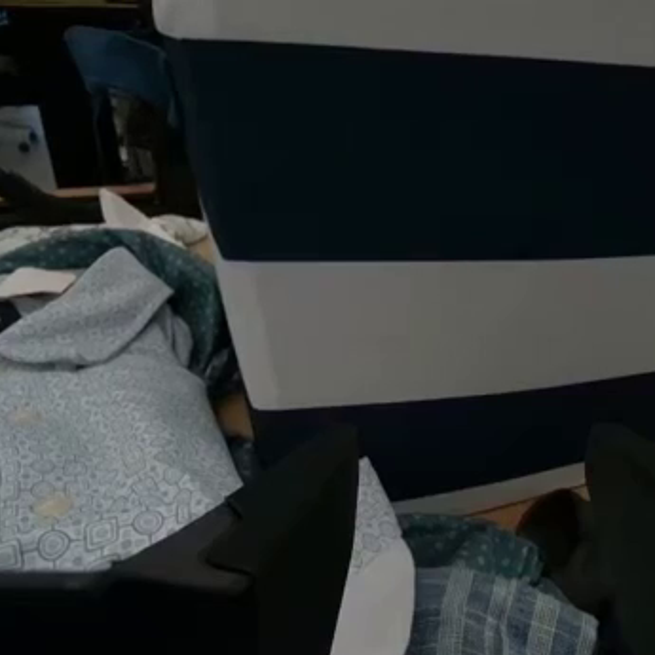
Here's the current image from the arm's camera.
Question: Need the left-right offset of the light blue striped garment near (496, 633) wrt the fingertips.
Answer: right by 1.7 centimeters

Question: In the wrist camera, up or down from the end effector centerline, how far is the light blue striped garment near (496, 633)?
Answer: down by 11.0 centimeters

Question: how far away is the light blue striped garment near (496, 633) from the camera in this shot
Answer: about 20.9 centimeters

